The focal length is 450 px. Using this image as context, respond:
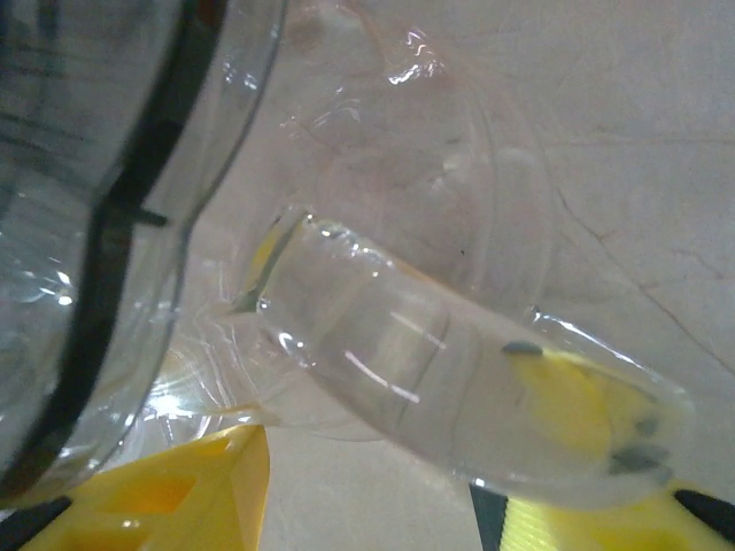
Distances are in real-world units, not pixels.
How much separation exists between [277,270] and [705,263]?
0.127 meters

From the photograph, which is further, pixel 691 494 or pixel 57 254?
pixel 57 254

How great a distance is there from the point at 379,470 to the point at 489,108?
0.108 m

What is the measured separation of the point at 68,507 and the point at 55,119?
0.275m

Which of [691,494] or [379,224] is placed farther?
[379,224]

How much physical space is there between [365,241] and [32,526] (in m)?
0.107

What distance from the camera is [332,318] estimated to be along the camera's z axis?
0.152 metres

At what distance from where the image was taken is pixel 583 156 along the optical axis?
0.111m

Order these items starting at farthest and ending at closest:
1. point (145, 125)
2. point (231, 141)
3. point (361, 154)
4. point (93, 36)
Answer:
1. point (93, 36)
2. point (145, 125)
3. point (231, 141)
4. point (361, 154)

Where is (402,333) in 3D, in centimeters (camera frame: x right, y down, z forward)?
(1.2, 1.7, 13.7)

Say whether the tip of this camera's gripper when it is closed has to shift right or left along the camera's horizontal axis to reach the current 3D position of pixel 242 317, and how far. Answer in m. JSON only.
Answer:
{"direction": "left", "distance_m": 0.048}

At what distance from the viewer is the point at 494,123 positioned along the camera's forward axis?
12.4 centimetres

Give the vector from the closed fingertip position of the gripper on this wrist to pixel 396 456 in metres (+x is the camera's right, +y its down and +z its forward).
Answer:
(0.008, 0.016, 0.036)

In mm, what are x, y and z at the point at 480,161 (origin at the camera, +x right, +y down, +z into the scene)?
(33, -32, 125)

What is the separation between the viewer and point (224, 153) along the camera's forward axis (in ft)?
0.621

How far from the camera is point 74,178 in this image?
0.251m

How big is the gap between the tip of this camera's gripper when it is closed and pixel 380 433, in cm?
4.6

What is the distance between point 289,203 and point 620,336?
11.4cm

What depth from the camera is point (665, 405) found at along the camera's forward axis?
0.097 m

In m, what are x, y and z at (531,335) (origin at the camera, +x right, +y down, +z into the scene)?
(0.043, 0.015, 0.115)

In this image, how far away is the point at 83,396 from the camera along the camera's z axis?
0.228 meters

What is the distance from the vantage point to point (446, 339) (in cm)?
12.9

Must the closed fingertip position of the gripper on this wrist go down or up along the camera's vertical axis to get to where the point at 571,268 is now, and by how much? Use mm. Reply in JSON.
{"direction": "up", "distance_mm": 37}

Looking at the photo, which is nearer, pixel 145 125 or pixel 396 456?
pixel 396 456

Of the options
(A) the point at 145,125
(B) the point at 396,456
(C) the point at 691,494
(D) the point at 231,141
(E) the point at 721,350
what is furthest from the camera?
(A) the point at 145,125

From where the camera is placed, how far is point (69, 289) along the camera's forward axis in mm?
246

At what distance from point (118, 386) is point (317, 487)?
0.412 ft
